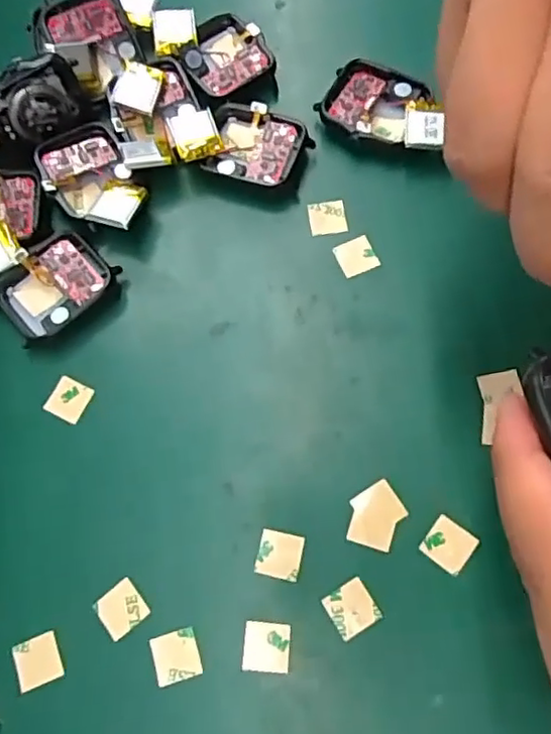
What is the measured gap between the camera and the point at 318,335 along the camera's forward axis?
0.251 meters

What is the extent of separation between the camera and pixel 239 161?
0.893 ft

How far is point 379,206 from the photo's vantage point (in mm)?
270

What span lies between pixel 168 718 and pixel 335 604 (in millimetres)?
66

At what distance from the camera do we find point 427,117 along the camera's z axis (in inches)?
10.33

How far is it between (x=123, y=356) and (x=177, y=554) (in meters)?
0.080

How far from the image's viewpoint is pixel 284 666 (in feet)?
0.697

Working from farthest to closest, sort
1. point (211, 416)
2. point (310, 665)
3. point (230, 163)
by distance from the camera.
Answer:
point (230, 163)
point (211, 416)
point (310, 665)

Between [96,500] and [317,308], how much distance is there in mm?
113

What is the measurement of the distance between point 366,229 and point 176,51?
12.1cm

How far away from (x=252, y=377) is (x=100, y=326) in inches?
2.64

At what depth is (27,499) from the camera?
239 mm

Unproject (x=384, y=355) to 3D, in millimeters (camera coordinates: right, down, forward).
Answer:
(43, -5, 247)

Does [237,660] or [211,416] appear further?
[211,416]

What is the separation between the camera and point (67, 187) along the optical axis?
27.4 centimetres

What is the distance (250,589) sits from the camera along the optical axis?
0.726 feet

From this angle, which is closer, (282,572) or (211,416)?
(282,572)

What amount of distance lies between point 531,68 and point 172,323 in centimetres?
16.6

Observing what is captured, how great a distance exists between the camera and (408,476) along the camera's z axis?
0.231 m

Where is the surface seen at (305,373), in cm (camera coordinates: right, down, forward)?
(1.2, 0.3, 24.7)

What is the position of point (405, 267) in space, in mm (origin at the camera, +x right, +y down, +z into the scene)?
(53, -41, 258)

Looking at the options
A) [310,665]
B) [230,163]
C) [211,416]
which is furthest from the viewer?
[230,163]

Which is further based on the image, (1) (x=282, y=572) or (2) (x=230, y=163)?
(2) (x=230, y=163)
